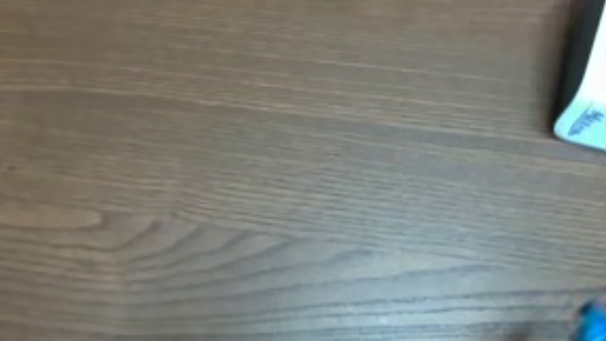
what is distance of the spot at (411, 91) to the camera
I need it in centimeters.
50.6 cm.
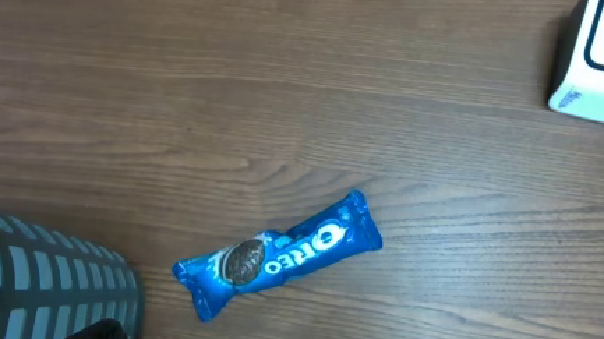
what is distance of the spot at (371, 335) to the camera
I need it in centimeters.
43.0 cm.
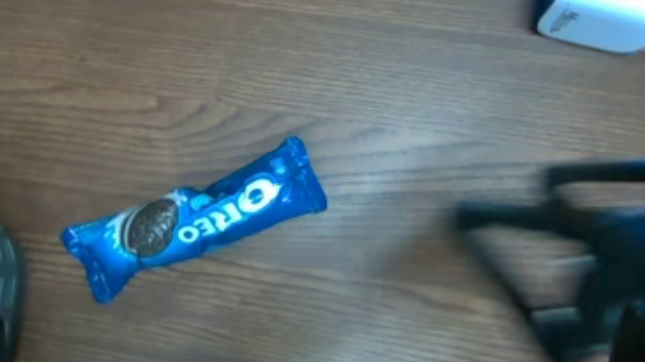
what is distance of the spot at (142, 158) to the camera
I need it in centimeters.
45.8 cm.
